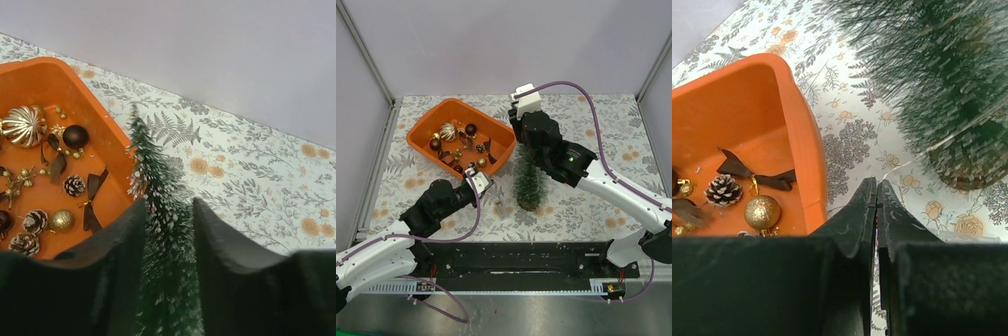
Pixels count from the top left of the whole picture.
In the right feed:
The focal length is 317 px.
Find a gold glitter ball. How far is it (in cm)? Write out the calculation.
Location: (762, 213)
Endpoints: (750, 226), (774, 199)
Apparent span = sqrt((774 - 750)**2 + (226 - 199)**2) = 36 px
Actual span ~ 3.7 cm
Depth = focal length * actual span / apparent span = 317 * 3.7 / 36 = 32.6 cm
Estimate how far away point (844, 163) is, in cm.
38.5
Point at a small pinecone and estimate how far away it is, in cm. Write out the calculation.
Location: (724, 190)
Endpoints: (711, 181), (734, 203)
Apparent span = sqrt((734 - 711)**2 + (203 - 181)**2) = 32 px
Actual span ~ 3.6 cm
Depth = focal length * actual span / apparent span = 317 * 3.6 / 32 = 35.7 cm
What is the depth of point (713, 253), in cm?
3.3
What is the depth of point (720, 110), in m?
0.385
